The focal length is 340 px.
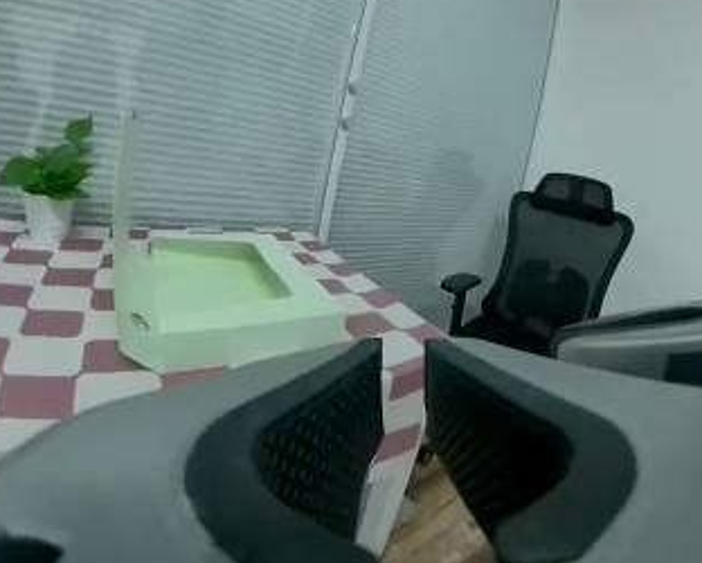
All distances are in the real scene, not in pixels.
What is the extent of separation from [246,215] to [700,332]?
3.118 ft

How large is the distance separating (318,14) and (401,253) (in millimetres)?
877

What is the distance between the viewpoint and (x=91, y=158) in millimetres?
661

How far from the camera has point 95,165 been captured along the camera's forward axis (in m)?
0.672

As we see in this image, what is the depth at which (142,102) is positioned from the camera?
656 mm

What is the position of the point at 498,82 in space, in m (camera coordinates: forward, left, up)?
(1.175, -0.622, 0.827)

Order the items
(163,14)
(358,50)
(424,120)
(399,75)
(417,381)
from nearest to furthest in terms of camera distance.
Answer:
(417,381), (163,14), (358,50), (399,75), (424,120)

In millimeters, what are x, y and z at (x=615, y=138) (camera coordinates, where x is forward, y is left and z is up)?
(1188, -1231, 601)

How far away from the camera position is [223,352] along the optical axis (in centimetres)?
42.9

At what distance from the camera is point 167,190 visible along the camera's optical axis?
784 millimetres

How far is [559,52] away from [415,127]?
3.510 ft

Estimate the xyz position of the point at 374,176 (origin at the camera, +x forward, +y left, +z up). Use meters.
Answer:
(1.071, -0.073, 0.338)

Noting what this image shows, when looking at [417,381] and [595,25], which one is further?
[595,25]

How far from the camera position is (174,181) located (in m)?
0.783

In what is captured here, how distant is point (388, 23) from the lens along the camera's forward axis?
0.829 meters

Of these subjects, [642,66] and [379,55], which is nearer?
[379,55]

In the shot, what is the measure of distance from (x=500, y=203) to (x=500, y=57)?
2.311 ft

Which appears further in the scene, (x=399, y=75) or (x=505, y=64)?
(x=505, y=64)

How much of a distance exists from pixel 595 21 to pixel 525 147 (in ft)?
2.655

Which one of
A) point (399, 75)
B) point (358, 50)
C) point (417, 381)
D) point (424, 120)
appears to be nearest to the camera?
point (417, 381)

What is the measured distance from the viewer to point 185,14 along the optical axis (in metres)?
0.594

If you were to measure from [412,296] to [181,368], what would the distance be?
44.43 inches

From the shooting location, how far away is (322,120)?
899 mm
